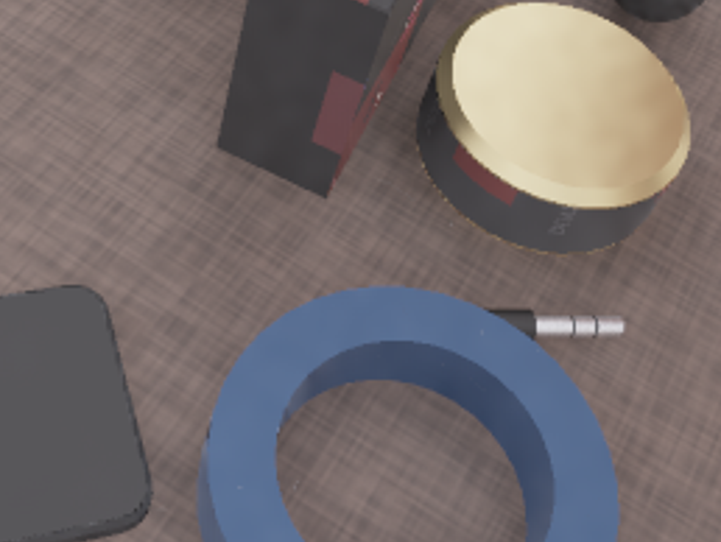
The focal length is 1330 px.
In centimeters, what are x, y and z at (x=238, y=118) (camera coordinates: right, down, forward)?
(-3.8, -4.8, 41.2)

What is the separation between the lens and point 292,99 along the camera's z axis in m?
0.396

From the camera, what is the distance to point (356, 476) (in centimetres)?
37.8

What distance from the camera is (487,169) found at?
409 mm

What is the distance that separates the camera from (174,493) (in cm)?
36.3

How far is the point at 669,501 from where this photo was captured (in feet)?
1.300

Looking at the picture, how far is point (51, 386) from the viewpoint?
363 mm

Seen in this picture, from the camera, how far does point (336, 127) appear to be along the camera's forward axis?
398 mm

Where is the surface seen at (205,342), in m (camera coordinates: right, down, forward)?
(-0.046, 0.021, 0.390)

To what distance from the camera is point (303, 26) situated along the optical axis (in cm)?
37.1

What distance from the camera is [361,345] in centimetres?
37.3
